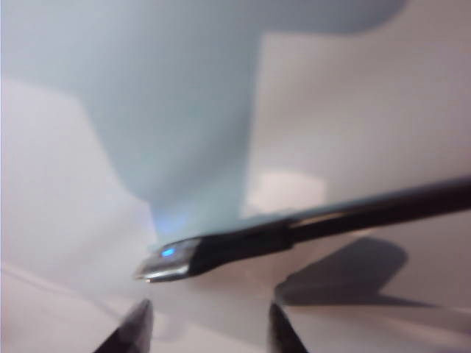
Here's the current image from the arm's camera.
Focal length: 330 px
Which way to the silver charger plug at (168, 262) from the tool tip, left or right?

left

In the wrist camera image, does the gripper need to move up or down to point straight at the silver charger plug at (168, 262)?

up

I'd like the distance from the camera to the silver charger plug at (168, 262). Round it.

approx. 4 inches

